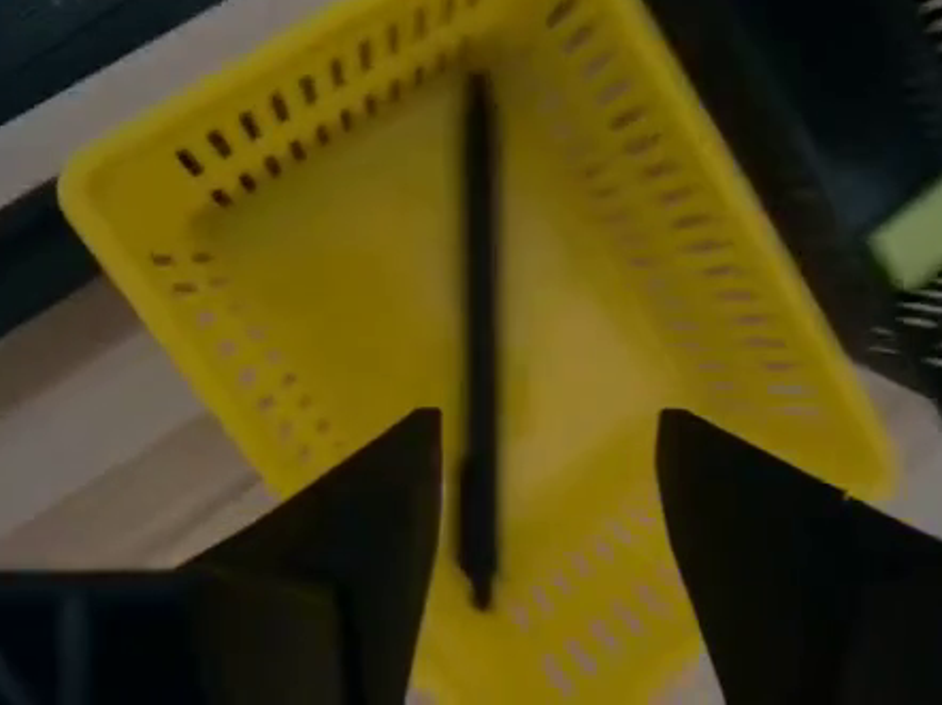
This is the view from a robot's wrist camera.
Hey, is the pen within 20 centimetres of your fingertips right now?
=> yes
